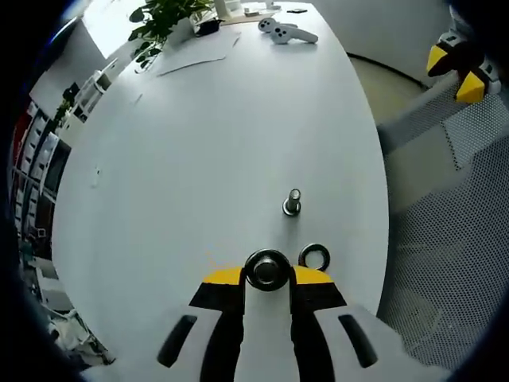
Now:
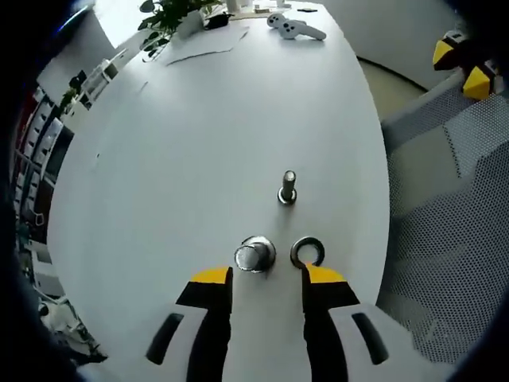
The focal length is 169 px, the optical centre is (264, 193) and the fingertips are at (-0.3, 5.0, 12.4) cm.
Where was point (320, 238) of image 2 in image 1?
[325, 245]
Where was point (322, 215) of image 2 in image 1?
[325, 222]
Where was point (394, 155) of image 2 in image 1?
[392, 156]
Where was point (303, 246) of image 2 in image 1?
[309, 252]
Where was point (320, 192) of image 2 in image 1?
[321, 200]
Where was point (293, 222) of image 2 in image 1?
[299, 231]
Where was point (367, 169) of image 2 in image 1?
[366, 174]
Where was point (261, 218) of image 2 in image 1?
[266, 228]
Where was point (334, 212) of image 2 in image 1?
[336, 218]
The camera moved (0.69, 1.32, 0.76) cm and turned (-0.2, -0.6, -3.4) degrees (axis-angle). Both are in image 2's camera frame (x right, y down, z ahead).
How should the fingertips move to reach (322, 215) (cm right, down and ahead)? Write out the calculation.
Same point in image 1: (325, 222)
Lens distortion: too large to triangulate
Depth ≈ 17.7 cm
Right of the camera ≈ 6.3 cm
Down from the camera ≈ 2.4 cm
From the fingertips = (right, down, depth) − fingertips = (6.3, 2.4, 17.7) − (-0.3, 5.0, 12.4) = (6.6, -2.6, 5.3) cm
If I closed now, would that point be between the fingertips? no
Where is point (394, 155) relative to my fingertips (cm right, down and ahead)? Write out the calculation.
Same point in image 1: (392, 156)
Lens distortion: too large to triangulate
Depth ≈ 20.3 cm
Right of the camera ≈ 20.5 cm
Down from the camera ≈ -5.9 cm
From the fingertips = (right, down, depth) − fingertips = (20.5, -5.9, 20.3) − (-0.3, 5.0, 12.4) = (20.8, -10.9, 7.9) cm
If I closed now, would that point be between the fingertips? no
